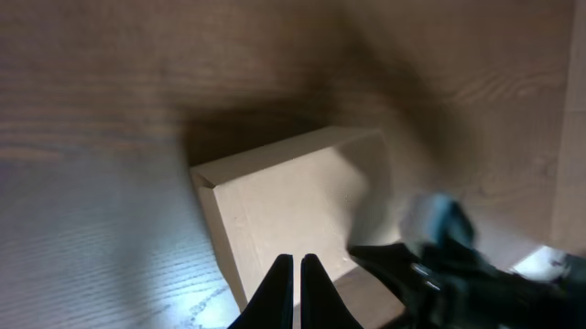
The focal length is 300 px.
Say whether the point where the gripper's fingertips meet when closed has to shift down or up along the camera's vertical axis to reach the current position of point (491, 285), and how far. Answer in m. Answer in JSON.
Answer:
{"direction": "down", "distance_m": 0.057}

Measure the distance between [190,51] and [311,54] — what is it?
155 mm

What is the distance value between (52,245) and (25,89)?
0.465ft

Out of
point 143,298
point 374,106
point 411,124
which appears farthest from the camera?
point 411,124

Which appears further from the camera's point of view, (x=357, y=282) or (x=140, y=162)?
(x=357, y=282)

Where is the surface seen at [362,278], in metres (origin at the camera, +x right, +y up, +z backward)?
(0.112, -0.189, -0.495)

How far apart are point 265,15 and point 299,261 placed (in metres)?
0.283

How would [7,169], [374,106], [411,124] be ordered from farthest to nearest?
[411,124] > [374,106] > [7,169]

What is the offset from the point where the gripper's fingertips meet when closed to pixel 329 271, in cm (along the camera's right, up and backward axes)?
(3.7, -7.8, -21.6)

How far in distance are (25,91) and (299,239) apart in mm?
273

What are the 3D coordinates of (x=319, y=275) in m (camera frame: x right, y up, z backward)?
(0.006, -0.029, -0.078)

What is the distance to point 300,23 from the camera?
14.83 inches

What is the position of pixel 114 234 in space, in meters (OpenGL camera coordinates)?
(-0.183, -0.070, -0.299)

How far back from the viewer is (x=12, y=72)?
24.5cm

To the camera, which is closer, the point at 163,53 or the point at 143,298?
the point at 163,53

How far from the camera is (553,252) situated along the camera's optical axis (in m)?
0.908

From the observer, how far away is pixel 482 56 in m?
0.595

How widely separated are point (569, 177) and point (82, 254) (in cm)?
114.3

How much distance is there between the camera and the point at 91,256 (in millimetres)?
291

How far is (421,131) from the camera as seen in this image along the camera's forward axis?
527 mm

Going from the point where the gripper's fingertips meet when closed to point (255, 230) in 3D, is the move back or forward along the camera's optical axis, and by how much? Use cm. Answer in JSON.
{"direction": "forward", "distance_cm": 16.9}

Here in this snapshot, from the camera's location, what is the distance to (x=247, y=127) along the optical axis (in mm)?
358

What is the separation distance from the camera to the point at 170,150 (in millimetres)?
316

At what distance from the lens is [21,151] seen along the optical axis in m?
0.254

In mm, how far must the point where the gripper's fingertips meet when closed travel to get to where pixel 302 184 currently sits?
189

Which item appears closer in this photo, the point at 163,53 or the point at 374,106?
the point at 163,53

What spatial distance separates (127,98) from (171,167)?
0.081 m
